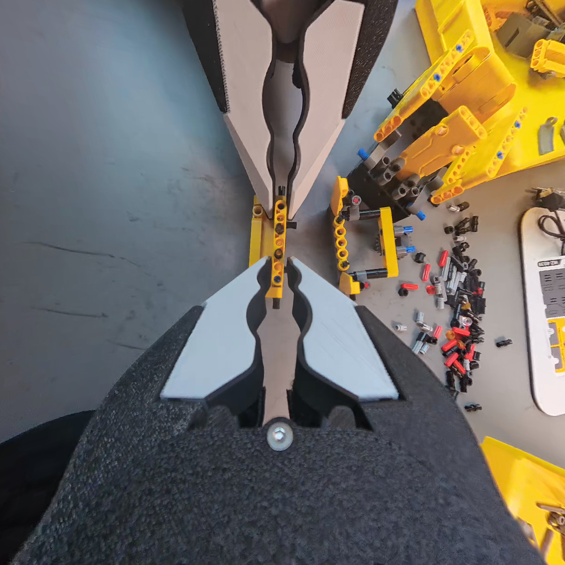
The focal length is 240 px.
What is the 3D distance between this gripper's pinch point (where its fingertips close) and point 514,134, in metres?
0.177

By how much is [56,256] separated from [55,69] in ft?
0.383

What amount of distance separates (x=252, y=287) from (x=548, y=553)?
405mm

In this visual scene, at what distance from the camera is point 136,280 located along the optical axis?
152mm

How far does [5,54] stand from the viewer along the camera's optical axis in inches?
5.50

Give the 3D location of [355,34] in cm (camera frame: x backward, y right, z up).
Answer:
(-10.6, 3.3, 11.1)

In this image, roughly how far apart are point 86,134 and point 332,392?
7.98 inches

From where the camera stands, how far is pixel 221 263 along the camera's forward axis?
0.168 metres

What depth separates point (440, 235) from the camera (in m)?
0.229

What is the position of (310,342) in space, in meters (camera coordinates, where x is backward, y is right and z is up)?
(-0.079, 0.009, -0.020)

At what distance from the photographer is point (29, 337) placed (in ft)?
0.439

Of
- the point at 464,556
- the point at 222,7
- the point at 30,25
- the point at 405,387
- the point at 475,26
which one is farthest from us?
the point at 475,26

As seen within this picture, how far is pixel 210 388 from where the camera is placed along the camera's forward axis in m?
0.065

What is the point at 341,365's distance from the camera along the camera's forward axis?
72 millimetres

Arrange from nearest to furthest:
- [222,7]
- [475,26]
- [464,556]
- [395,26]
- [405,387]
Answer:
[464,556], [405,387], [222,7], [475,26], [395,26]

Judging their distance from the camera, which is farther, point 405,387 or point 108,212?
point 108,212

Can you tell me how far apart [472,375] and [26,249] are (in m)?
0.355

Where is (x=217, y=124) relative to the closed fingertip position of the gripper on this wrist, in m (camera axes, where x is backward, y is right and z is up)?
(-0.021, -0.048, 0.101)

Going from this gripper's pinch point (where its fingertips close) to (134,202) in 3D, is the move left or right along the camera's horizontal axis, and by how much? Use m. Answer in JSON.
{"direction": "left", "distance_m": 0.096}

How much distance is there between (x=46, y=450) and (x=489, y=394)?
343mm

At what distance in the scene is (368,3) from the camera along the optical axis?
101 millimetres

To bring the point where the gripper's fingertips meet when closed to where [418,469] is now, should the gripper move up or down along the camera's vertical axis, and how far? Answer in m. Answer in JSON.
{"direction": "down", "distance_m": 0.051}

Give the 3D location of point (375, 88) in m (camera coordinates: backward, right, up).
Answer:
(-0.219, 0.086, 0.179)

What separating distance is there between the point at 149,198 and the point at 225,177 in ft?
0.176

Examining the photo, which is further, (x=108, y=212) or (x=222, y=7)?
(x=108, y=212)

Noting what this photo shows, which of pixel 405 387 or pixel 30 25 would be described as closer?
pixel 405 387

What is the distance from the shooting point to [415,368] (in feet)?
0.232
